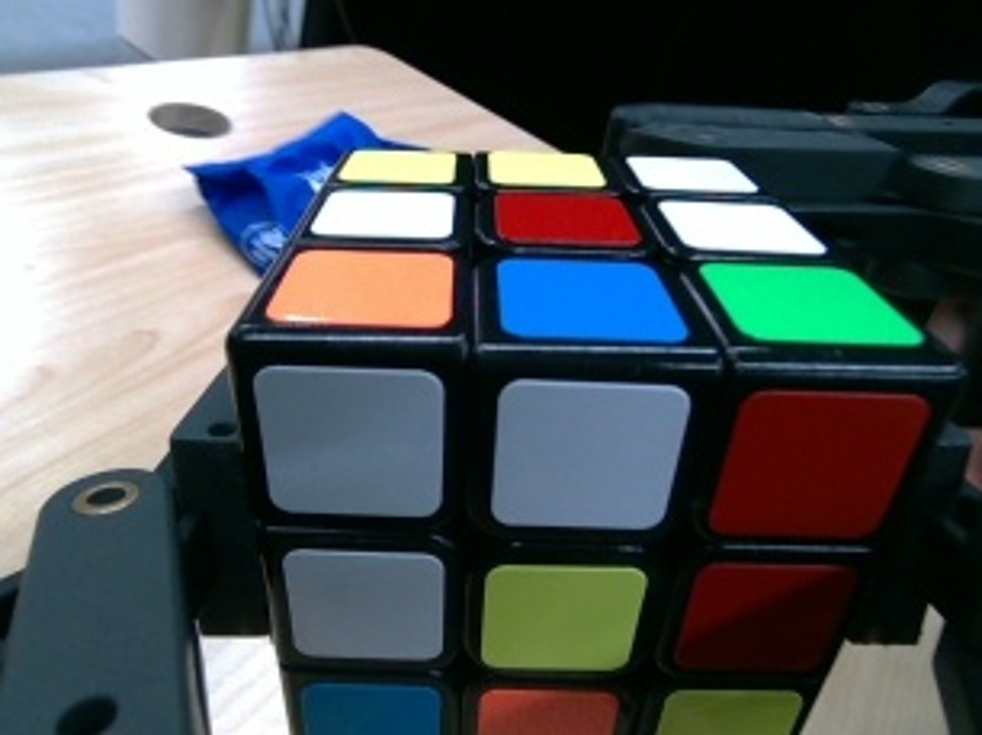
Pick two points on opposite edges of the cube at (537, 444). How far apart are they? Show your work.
Physical size ≈ 6.3 cm
Opposite edges: (245, 444), (929, 444)
Size in pixels = 929 - 245 = 684 px
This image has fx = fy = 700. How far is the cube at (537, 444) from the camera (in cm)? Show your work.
Distance from the camera = focal length * physical size / size in pixels = 700 * 6.3 / 684 = 6.4 cm
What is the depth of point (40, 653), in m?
0.053
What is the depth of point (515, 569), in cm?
7.1
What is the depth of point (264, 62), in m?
0.543
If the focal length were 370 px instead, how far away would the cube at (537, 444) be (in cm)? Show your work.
Distance from the camera = focal length * physical size / size in pixels = 370 * 6.3 / 684 = 3.4 cm
